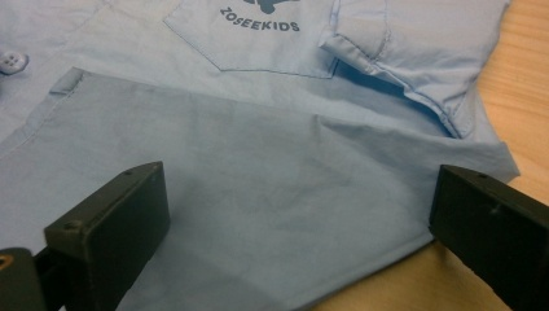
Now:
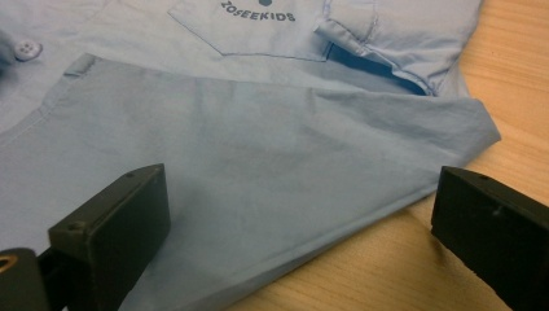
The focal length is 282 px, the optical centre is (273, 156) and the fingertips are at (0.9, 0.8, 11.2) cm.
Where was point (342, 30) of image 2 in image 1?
[351, 46]
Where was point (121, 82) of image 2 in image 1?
[111, 100]
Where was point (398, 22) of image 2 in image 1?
[412, 38]
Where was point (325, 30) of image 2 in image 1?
[332, 46]
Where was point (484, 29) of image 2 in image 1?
[507, 49]
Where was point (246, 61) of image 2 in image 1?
[246, 78]
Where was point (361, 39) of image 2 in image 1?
[372, 56]
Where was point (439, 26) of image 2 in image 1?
[457, 43]
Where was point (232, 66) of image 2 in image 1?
[231, 83]
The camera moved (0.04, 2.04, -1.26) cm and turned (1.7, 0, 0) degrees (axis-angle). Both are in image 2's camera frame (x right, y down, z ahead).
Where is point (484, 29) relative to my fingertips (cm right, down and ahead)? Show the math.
Match in image 1: (507, 49)
Lens distortion: small
Corrected for the turn = (507, 49) rotated by (-1.7, 0, 0) degrees = (504, 58)
Parallax in y = 58 − 29 = 29 px
Pixels from centre = 58 − 156 = -98 px
Depth = (focal length × move down − pixels from centre × move ahead) / parallax = (282 × 2.04 − (-98) × (-1.26)) / 29 = (575.28 − 123.48) / 29 = 451.8 / 29 = 15.6 cm
Right of the camera = (x − centre x) × depth / focal length = (484 − 273) × 15.6 / 282 = 11.7 cm
Down from the camera = (y − centre y) × depth / focal length = (29 − 156) × 15.6 / 282 = -7.0 cm
Offset = (right, down, depth) − fingertips = (11.7, -7.0, 15.6) − (0.9, 0.8, 11.2) = (10.8, -7.8, 4.4) cm
Between the fingers? no
